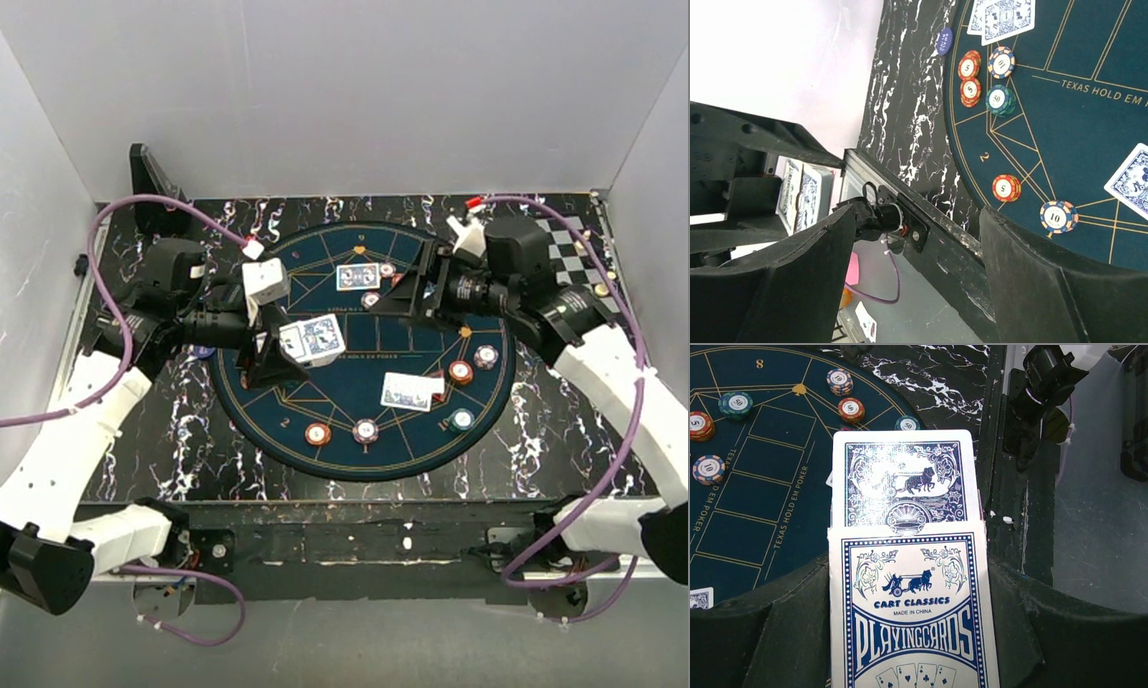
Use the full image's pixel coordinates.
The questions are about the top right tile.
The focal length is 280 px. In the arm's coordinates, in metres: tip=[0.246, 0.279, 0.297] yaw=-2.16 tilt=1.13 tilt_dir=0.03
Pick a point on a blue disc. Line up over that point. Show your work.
Blue disc: pixel (944, 40)
Spot straight below the gripper: (1103, 186)
Offset right in the picture ~ -0.255 m
Offset up in the picture ~ 0.249 m
Picture right, in the arm's axes = (cos(yaw), sin(yaw)) = (cos(-2.16), sin(-2.16)) = (-0.556, -0.831)
Picture up, in the arm's axes = (-sin(yaw), cos(yaw)) = (0.831, -0.556)
Move = offset right * picture right + offset up * picture up = -0.255 * (-0.556, -0.831) + 0.249 * (0.831, -0.556) = (0.349, 0.073) m
New position = tip + move = (0.246, 0.279) + (0.349, 0.073) = (0.595, 0.352) m
Distance to move = sqrt(0.349**2 + 0.073**2) = 0.357 m
Lined up before moving (within 0.02 m)? 0.357 >= 0.02, so no
